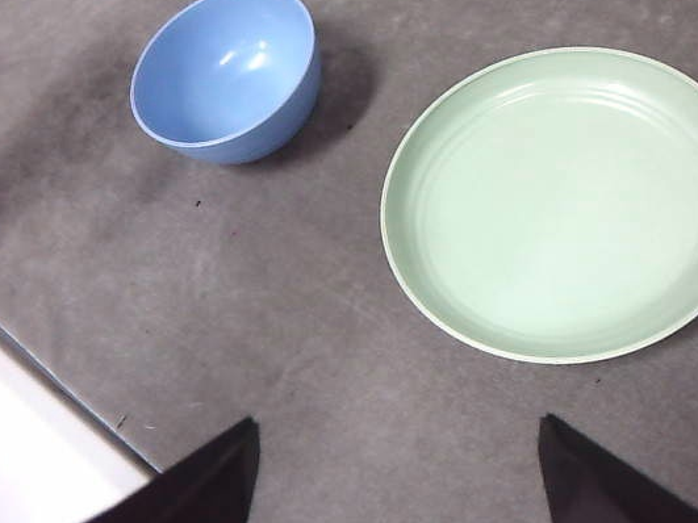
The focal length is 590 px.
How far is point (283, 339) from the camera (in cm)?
36.8
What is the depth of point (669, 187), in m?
0.335
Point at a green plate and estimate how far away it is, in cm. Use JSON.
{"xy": [569, 193], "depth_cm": 35.0}
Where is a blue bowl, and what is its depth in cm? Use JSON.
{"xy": [225, 82], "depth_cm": 45.6}
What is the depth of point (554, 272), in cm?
33.4
